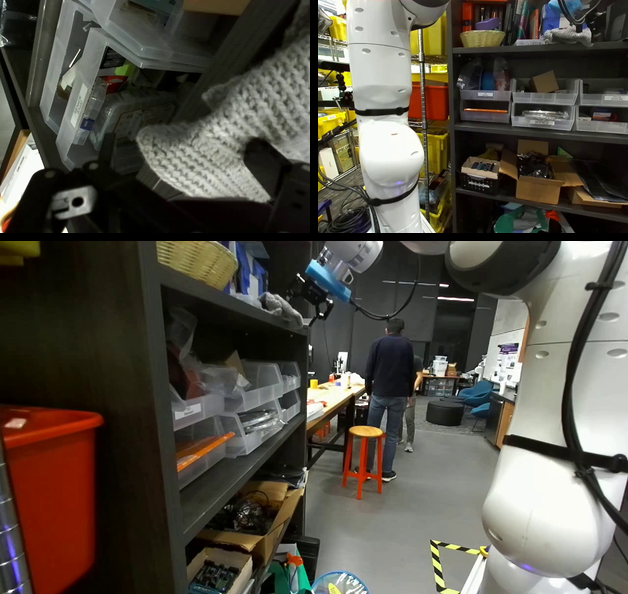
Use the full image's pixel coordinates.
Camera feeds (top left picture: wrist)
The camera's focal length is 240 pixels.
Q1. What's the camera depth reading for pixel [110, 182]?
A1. Somewhere near 3.8 inches.

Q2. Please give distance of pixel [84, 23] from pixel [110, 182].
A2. Best guess: 16.0 inches.

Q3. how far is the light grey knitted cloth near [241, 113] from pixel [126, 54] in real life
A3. Best guess: 8.3 inches.

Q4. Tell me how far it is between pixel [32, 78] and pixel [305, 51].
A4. 20.5 inches

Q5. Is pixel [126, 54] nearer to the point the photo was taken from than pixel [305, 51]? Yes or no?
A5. No.

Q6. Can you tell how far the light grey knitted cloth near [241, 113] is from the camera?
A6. Roughly 5.7 inches.

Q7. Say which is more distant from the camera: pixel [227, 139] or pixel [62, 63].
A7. The more distant is pixel [62, 63].

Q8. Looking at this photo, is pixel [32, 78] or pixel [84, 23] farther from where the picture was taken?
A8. Pixel [32, 78] is further away.

